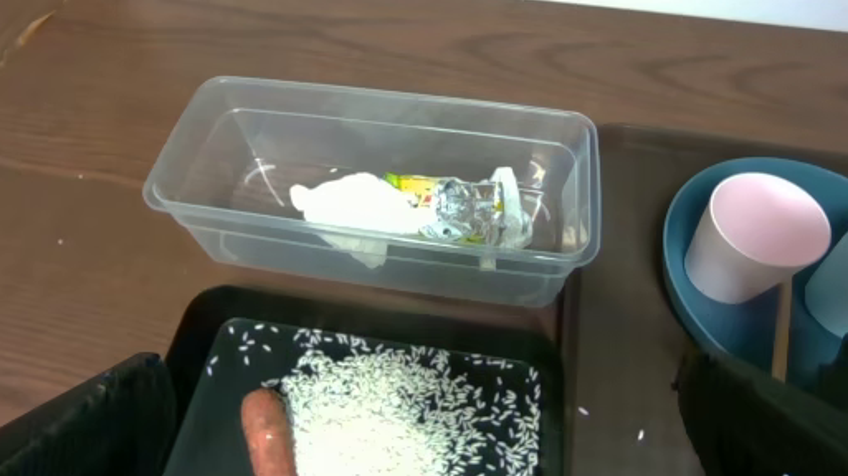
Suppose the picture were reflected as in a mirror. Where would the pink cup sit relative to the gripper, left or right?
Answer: Left
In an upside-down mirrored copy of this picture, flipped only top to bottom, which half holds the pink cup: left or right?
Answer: Right
